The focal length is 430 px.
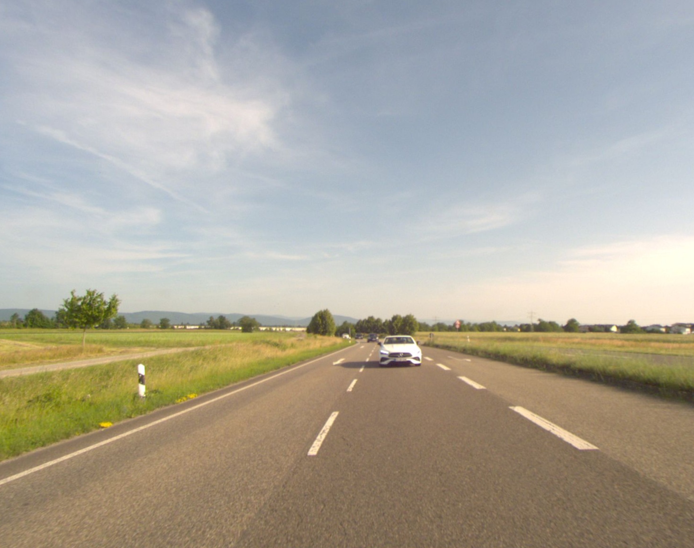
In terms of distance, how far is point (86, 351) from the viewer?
30.3 meters

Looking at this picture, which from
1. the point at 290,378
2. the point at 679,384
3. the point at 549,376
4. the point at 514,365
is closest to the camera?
the point at 679,384

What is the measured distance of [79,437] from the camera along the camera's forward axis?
7.33 m

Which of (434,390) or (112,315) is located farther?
(112,315)

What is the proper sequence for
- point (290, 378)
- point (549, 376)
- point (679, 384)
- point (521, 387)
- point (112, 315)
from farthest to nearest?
1. point (112, 315)
2. point (290, 378)
3. point (549, 376)
4. point (521, 387)
5. point (679, 384)

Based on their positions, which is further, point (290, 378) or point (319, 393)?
point (290, 378)

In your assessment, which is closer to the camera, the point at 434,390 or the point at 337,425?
the point at 337,425

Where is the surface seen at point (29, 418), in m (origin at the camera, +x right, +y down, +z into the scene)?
(-6.60, 3.05, 9.19)

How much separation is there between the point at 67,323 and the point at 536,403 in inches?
1352

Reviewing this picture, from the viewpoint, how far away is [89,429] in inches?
306

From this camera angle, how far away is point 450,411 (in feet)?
27.4

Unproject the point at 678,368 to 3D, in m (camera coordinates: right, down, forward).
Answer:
(7.80, 2.20, 9.35)

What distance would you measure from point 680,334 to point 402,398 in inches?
2578

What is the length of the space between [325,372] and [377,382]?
4.47 metres

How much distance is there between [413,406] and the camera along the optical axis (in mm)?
9102

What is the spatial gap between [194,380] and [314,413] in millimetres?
8976

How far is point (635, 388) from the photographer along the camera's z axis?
32.0 ft

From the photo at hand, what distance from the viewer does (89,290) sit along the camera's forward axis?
34418 mm

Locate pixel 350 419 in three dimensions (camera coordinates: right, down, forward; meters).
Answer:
(0.09, 2.84, 8.12)

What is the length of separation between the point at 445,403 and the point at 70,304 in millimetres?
31996

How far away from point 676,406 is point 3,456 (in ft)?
38.2

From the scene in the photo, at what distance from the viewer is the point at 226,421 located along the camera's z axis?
8.57 metres

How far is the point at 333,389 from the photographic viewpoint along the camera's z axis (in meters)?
12.6
